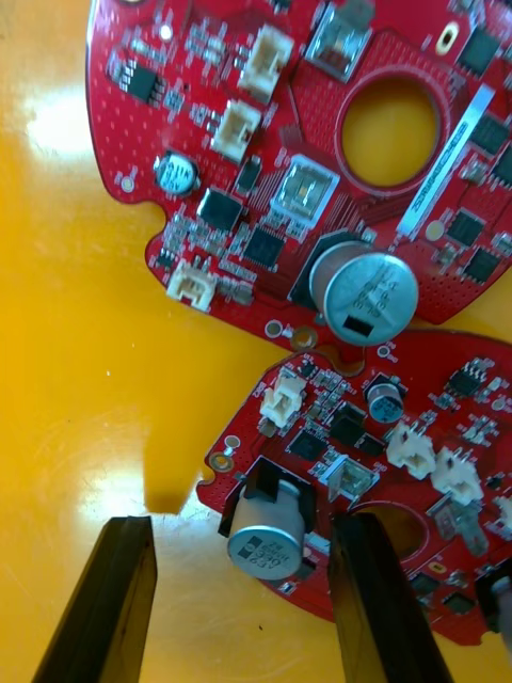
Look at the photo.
**Which of the spot at pixel x=190, y=370 and the spot at pixel x=339, y=268 is at the front, depth-wise?**
spot at pixel x=339, y=268

**Which of the spot at pixel x=46, y=116 and the spot at pixel x=172, y=545 is at the front, depth-wise?**
spot at pixel x=46, y=116

**Which of the spot at pixel x=432, y=506 and the spot at pixel x=296, y=148 is at the front, depth-wise?**
spot at pixel x=296, y=148

